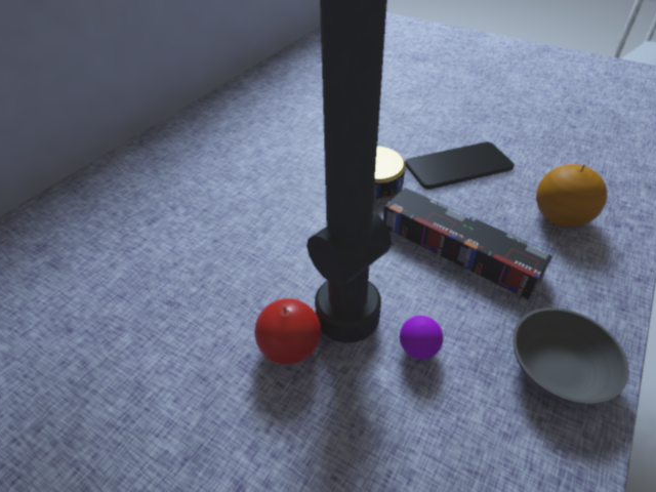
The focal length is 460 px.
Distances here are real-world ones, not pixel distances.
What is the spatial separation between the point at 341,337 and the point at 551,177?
0.33 meters

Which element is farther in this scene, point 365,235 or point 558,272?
point 558,272

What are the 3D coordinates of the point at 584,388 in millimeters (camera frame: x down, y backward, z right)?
(134, -427, 241)

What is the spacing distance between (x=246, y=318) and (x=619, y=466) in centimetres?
37.0

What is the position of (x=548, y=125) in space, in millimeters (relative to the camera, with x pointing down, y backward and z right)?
(-203, -770, 373)

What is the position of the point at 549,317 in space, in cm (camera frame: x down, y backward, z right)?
(7.3, -46.4, 22.6)

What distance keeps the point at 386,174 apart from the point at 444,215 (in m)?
0.11

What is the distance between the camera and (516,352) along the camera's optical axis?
16.81 inches

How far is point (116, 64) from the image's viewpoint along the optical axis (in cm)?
68.9

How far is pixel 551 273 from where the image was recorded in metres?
0.54

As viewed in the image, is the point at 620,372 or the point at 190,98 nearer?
the point at 620,372

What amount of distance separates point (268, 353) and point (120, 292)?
21.1 cm

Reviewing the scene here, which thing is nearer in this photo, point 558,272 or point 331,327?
point 331,327

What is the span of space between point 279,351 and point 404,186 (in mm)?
336

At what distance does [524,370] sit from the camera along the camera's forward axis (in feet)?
1.36

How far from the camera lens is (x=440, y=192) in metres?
0.65

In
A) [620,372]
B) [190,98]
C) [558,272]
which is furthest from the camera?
[190,98]

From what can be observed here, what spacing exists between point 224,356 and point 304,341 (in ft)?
0.31

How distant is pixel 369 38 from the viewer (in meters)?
0.27

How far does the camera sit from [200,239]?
58.8 cm

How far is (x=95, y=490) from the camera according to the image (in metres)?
0.38

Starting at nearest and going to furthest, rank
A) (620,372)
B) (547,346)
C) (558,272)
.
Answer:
(620,372), (547,346), (558,272)

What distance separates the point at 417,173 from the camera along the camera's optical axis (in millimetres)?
666
